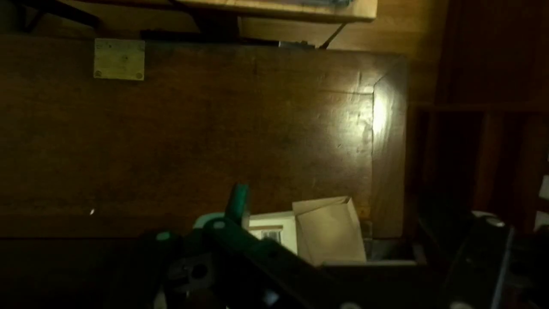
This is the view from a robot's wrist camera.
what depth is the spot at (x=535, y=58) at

It's 34.1 inches away.

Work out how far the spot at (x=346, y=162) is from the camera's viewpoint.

Depth: 21.0 inches.

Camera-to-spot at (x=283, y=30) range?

48.2 inches or so.

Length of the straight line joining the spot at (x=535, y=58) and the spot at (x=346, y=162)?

About 28.9 inches, straight-line.

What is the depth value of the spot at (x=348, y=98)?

Its depth is about 20.5 inches.

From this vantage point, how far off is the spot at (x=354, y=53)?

20.2 inches or so.

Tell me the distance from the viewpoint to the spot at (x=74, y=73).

About 19.3 inches from the camera.

